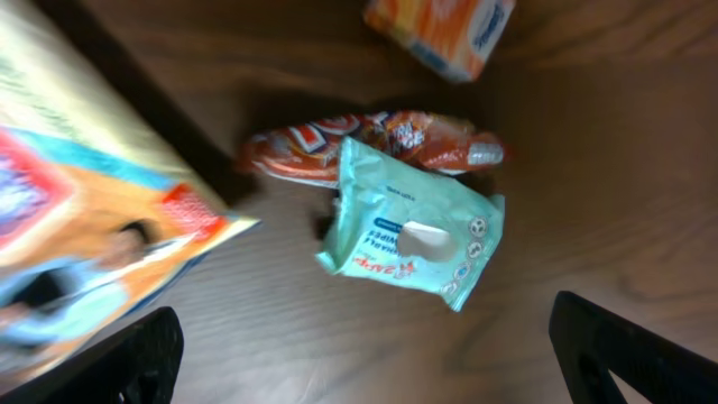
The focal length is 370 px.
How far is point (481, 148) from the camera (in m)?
0.213
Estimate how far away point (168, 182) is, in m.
0.165
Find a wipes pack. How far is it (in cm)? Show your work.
Location: (410, 229)
Edge pixels: (393, 284), (426, 172)
Apparent size = √((426 − 393)² + (284 − 172)²) = 117 px
True size ≈ 7.1 cm
Distance = focal length × true size / apparent size = 370 × 7.1 / 117 = 22.5 cm
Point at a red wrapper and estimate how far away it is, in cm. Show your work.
Location: (370, 141)
Edge pixels: (236, 163), (491, 134)
Apparent size = √((491 − 236)² + (163 − 134)²) = 257 px
True size ≈ 14.7 cm
Distance = focal length × true size / apparent size = 370 × 14.7 / 257 = 21.2 cm
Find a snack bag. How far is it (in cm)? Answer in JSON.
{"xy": [77, 202], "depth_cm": 15.7}
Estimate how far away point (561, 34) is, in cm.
26.3
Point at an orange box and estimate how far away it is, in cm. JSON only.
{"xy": [442, 27], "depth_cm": 20.8}
